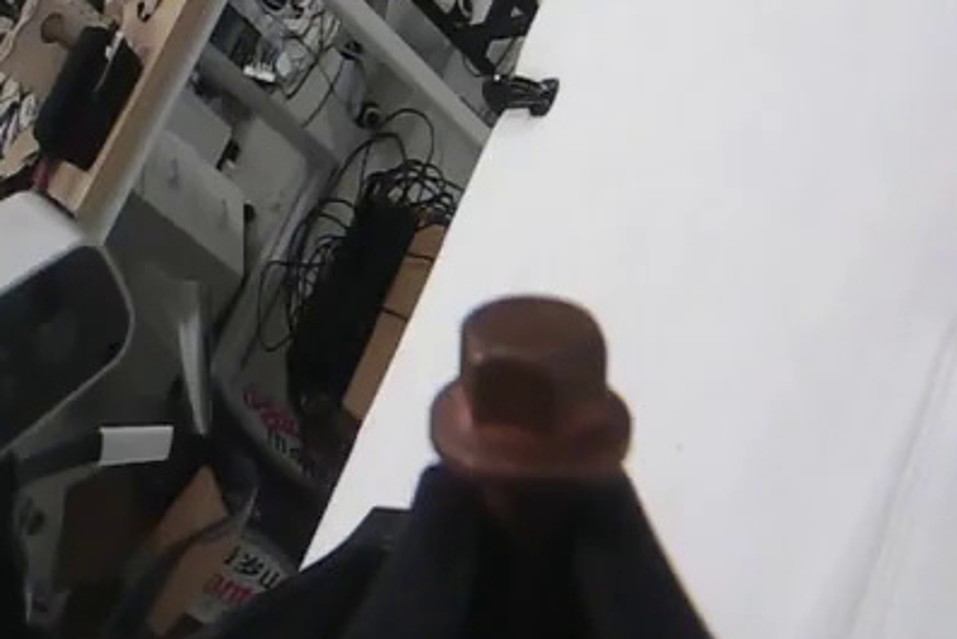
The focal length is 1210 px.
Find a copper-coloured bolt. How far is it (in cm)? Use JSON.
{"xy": [533, 413], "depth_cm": 11.7}
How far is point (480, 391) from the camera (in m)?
0.117
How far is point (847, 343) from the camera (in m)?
0.490
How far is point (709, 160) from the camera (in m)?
0.608
